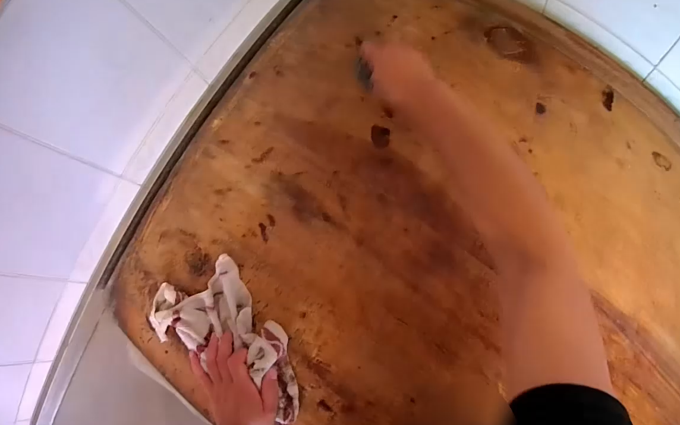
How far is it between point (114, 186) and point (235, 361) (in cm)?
31.7

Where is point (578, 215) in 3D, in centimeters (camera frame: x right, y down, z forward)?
(32.8, -0.2, 42.1)

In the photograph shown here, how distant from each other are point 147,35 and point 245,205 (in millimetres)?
278

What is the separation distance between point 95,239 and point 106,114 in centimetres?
21.2

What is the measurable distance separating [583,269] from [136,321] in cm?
66.7

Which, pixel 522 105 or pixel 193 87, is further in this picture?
pixel 193 87

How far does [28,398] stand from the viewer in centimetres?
45.5

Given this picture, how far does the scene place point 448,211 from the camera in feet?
1.476

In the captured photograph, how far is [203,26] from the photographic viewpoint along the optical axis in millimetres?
461

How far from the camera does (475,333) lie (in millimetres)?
413

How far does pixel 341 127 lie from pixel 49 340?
621 millimetres

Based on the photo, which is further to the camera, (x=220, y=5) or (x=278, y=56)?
(x=278, y=56)

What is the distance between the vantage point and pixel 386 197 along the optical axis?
470 millimetres

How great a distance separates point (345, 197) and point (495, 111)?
0.250 metres

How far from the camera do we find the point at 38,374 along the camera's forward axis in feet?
1.522

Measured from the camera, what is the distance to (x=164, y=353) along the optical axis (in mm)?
475

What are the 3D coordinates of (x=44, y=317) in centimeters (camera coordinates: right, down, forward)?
(-50.1, 17.6, 45.3)

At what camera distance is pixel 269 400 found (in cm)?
40.9

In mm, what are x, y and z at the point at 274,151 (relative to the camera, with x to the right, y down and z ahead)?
(-91, -88, 509)

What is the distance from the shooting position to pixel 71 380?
1.713 feet
